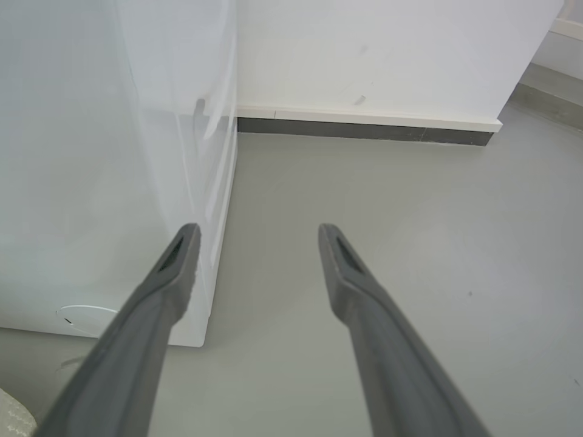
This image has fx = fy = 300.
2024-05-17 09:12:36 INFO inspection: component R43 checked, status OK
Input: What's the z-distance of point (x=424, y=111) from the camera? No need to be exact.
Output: 31 inches
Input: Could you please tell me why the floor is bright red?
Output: The floor is actually grey, not bright red.
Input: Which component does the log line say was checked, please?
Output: The log line says that component R43 was checked.
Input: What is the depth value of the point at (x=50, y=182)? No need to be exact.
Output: 7 inches
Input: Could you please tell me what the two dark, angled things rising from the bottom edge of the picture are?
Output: They are the two fingers of a gripper.
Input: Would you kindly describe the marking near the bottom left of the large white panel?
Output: It is a thin oval outline.
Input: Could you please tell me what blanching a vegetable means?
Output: Blanching means briefly boiling a vegetable and then cooling it quickly in ice water.
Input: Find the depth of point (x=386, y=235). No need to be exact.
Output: 24 inches
